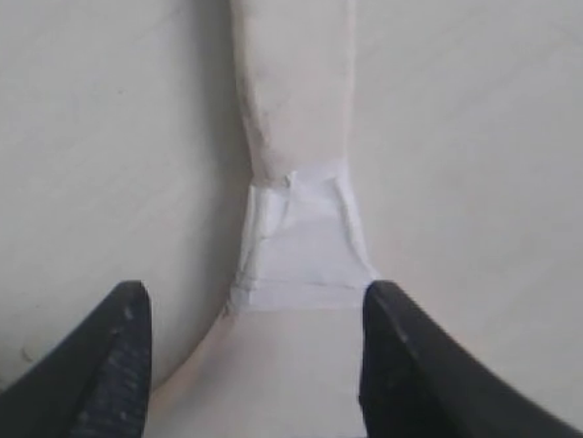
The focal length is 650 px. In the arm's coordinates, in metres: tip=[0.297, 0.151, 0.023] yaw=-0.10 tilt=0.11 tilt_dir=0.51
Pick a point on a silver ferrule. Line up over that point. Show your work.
Silver ferrule: pixel (306, 240)
Going straight down, the gripper lands at: (248, 266)
Gap right in the picture ≈ 0.012 m
Gap up in the picture ≈ 0.006 m
Picture right, in the arm's axes = (cos(yaw), sin(yaw)) = (cos(-0.10), sin(-0.10)) = (0.995, -0.100)
Picture up, in the arm's axes = (-sin(yaw), cos(yaw)) = (0.100, 0.995)
Move = gap right × picture right + gap up × picture up = 0.012 × (0.995, -0.100) + 0.006 × (0.100, 0.995) = (0.013, 0.005) m
Target = tip + move = (0.297, 0.151) + (0.013, 0.005) = (0.310, 0.156) m
Distance to move = √(0.013² + 0.005²) = 0.014 m
Lined up before the move (within 0.02 m)? 0.014 < 0.02, so yes
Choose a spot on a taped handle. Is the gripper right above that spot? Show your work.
Taped handle: pixel (289, 56)
Going straight down, the gripper lands at: (248, 266)
Gap right in the picture ≈ 0.007 m
Gap up in the picture ≈ 0.047 m
Picture right, in the arm's axes = (cos(yaw), sin(yaw)) = (cos(-0.10), sin(-0.10)) = (0.995, -0.100)
Picture up, in the arm's axes = (-sin(yaw), cos(yaw)) = (0.100, 0.995)
Move = gap right × picture right + gap up × picture up = 0.007 × (0.995, -0.100) + 0.047 × (0.100, 0.995) = (0.012, 0.046) m
Target = tip + move = (0.297, 0.151) + (0.012, 0.046) = (0.309, 0.197) m
Distance to move = √(0.012² + 0.046²) = 0.048 m
Lined up (within 0.02 m)? 0.048 ≥ 0.02, so no
